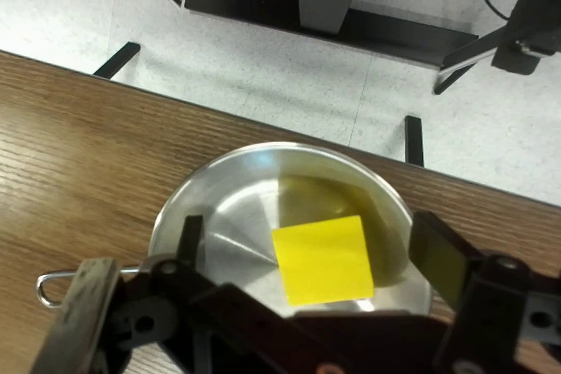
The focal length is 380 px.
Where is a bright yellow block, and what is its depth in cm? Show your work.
Location: (320, 247)
Edges: (280, 270), (367, 255)
Span in pixels = √((367 − 280)² + (270 − 255)²) = 88 px
Physical span ≈ 4.1 cm
Depth = focal length × physical span / span in pixels = 380 × 4.1 / 88 = 17.7 cm
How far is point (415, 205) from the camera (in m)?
0.193
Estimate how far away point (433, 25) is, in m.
0.808
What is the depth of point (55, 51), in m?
0.942
